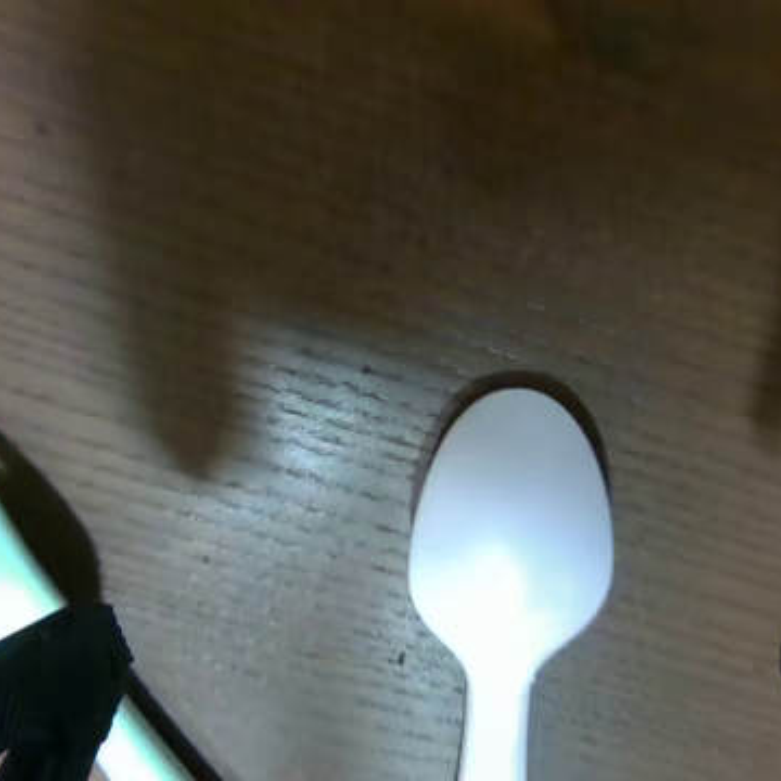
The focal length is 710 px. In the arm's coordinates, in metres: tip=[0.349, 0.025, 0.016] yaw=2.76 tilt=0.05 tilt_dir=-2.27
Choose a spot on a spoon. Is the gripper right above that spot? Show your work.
Spoon: at (510, 573)
Going straight down, the gripper lands at: (437, 544)
Gap right in the picture: about 0.012 m
Gap up in the picture: about -0.004 m
Picture right, in the arm's axes = (cos(yaw), sin(yaw)) = (cos(2.76), sin(2.76)) = (-0.928, 0.372)
Picture up, in the arm's axes = (-sin(yaw), cos(yaw)) = (-0.372, -0.928)
Move = gap right * picture right + gap up * picture up = 0.012 * (-0.928, 0.372) + (-0.004) * (-0.372, -0.928) = (-0.010, 0.008) m
Goal = tip + move = (0.349, 0.025) + (-0.010, 0.008) = (0.339, 0.033) m
Distance to move = sqrt((-0.010)^2 + 0.008^2) = 0.013 m
Lined up (within 0.02 m)? 0.013 < 0.02, so yes
